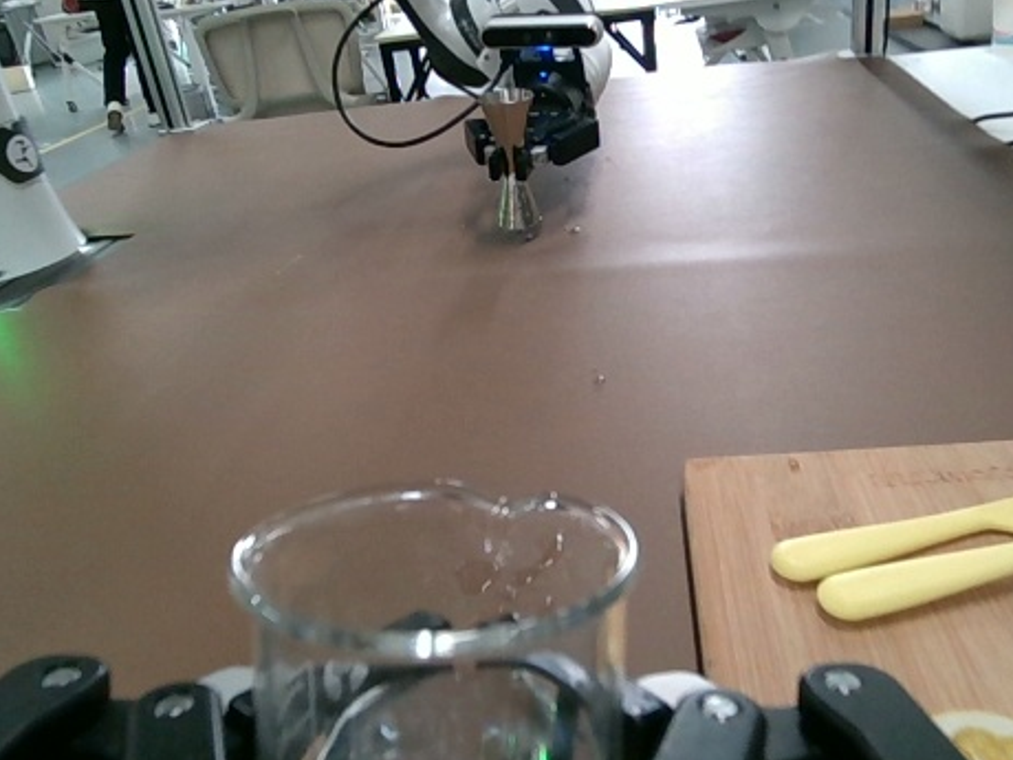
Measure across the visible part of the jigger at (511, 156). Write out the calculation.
True size ≈ 13.1 cm
Edges: (506, 88), (517, 233)
Size in the image = √((517 − 506)² + (233 − 88)²) = 145 px
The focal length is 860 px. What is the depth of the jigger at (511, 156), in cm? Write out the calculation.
Distance = focal length × true size / size in the image = 860 × 13.1 / 145 = 77.7 cm
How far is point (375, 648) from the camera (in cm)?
11.0
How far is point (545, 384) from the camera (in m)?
0.542
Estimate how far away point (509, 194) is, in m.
0.788
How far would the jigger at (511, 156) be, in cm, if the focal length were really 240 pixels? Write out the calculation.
Distance = focal length × true size / size in the image = 240 × 13.1 / 145 = 21.7 cm
